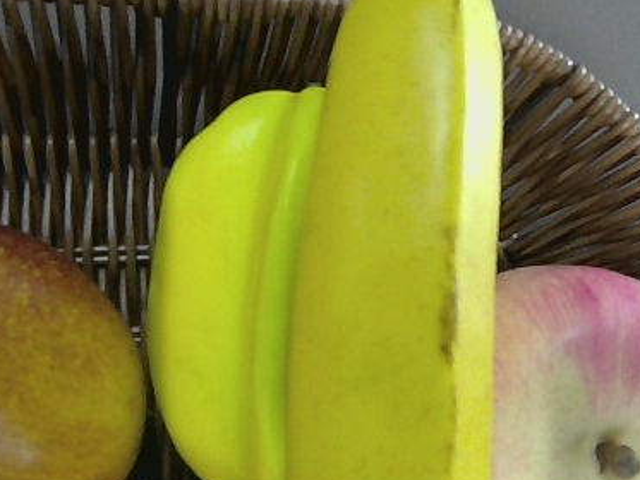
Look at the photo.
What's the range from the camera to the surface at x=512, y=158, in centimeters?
23

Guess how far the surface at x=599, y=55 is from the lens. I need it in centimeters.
26

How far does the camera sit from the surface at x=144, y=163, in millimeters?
224

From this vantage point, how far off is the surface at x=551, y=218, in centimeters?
24

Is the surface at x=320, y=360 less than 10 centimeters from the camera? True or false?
false

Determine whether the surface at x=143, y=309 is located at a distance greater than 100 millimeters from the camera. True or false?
true

